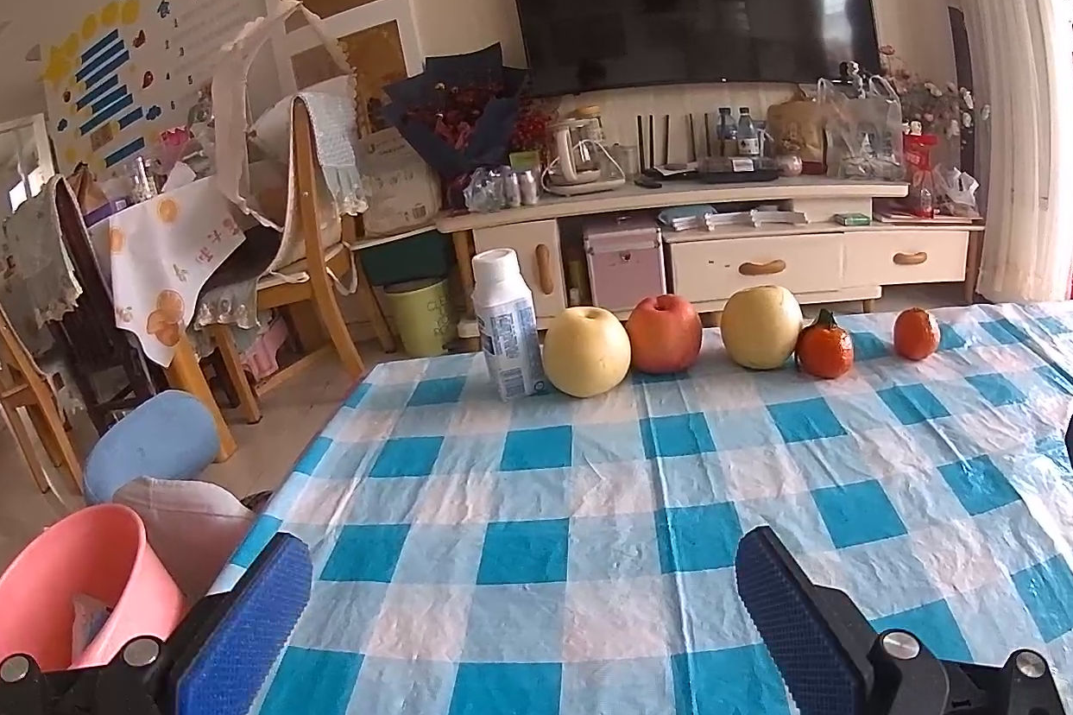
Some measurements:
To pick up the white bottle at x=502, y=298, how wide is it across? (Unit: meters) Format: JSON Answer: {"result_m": 0.050}
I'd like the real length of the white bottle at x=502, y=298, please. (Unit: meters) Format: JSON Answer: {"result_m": 0.137}
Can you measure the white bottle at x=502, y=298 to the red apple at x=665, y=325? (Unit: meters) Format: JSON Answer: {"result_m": 0.147}
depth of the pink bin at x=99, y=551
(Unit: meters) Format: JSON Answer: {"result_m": 0.339}
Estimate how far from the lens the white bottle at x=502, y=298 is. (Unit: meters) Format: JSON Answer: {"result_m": 0.452}
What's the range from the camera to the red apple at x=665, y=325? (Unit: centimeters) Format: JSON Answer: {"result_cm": 46.5}
